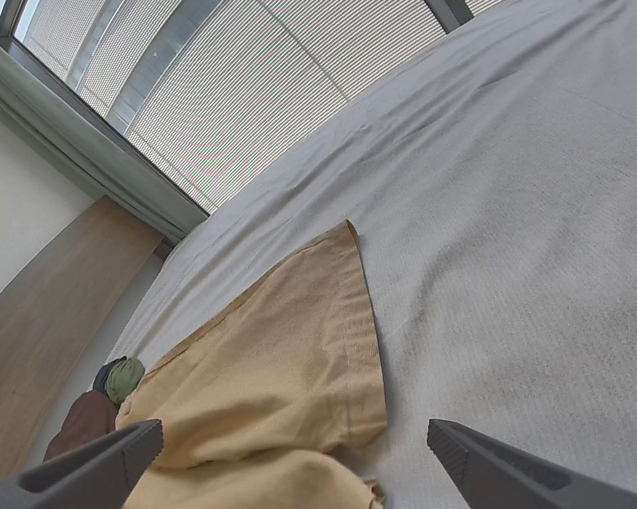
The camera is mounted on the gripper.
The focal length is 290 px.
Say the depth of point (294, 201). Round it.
About 52 centimeters

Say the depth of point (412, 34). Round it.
About 96 centimeters

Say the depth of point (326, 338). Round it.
About 21 centimeters

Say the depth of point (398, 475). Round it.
About 12 centimeters

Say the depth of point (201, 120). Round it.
About 118 centimeters

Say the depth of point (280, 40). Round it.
About 98 centimeters

